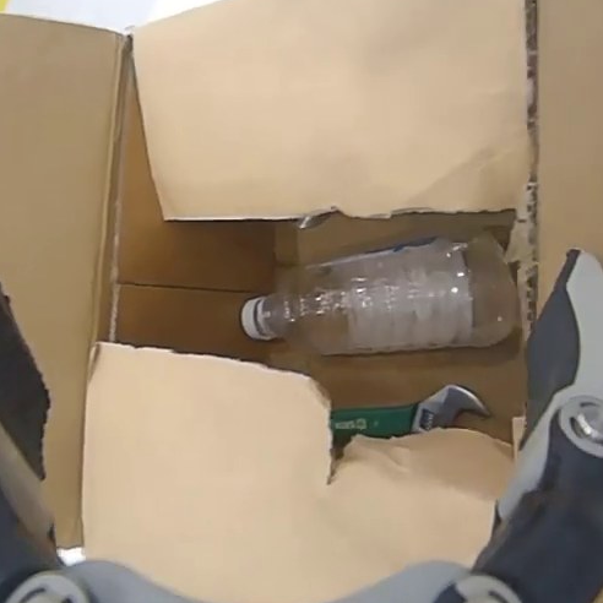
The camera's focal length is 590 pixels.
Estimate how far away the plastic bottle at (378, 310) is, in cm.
37.4
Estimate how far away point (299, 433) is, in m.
0.248
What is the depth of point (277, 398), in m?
0.256
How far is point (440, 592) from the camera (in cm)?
6.3
